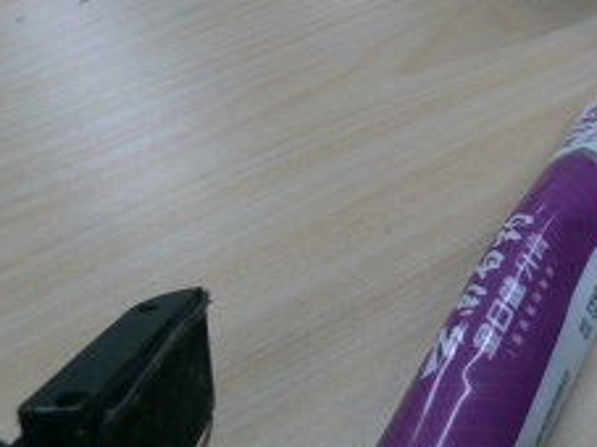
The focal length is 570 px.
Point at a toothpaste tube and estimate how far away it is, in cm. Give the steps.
Pixel: (524, 316)
Opposite edges: (459, 299), (583, 362)
Size in the image = √((583 - 459)² + (362 - 299)²) = 139 px
Actual size ≈ 3.3 cm
Distance = focal length × actual size / size in the image = 570 × 3.3 / 139 = 13.5 cm
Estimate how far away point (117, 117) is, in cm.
22.5
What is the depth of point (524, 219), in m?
0.144
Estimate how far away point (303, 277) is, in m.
0.171
